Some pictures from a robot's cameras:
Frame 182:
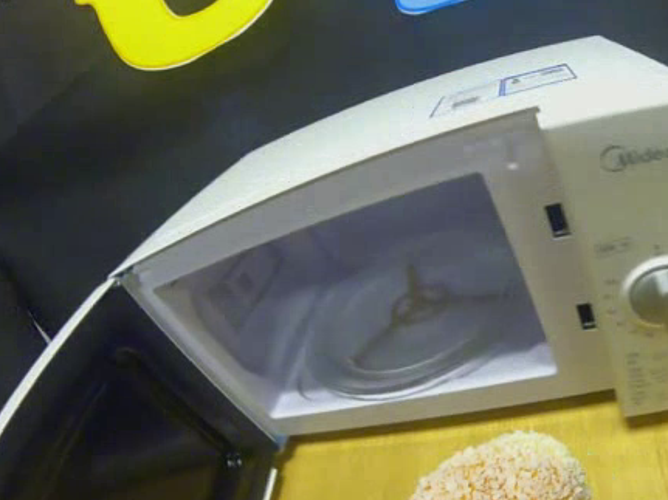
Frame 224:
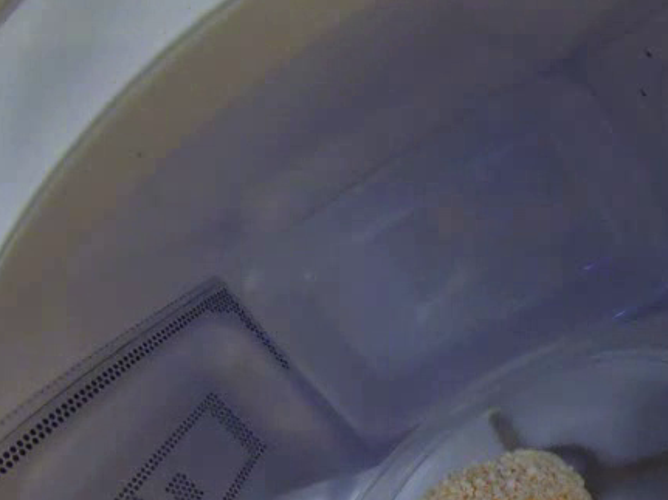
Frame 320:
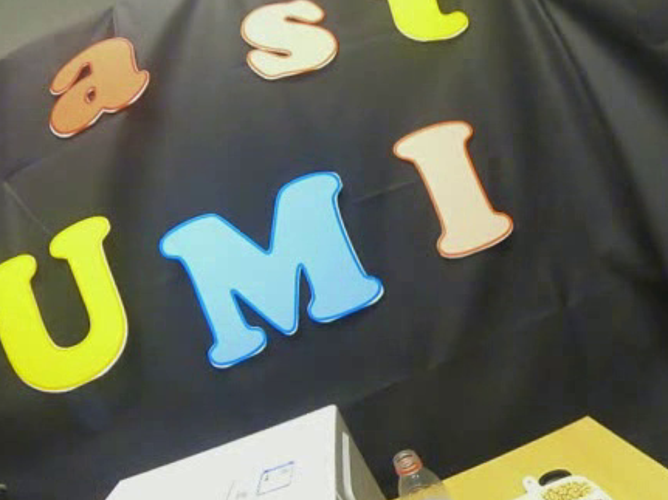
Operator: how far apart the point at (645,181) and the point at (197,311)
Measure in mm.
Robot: 844 mm
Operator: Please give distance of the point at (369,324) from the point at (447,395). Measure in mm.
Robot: 207 mm
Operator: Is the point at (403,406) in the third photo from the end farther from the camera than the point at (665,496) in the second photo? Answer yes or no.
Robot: Yes
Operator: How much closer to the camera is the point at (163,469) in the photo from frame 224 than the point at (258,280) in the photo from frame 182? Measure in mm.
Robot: 310 mm
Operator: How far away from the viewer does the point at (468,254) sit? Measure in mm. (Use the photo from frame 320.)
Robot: 887 mm
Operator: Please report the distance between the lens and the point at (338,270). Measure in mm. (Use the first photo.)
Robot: 608 mm
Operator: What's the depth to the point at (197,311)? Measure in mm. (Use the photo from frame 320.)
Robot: 860 mm
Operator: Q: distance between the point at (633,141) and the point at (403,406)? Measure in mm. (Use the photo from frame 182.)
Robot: 286 mm
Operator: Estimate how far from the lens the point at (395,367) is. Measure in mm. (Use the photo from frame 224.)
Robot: 331 mm
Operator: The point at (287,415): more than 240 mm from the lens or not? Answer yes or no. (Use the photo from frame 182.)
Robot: Yes
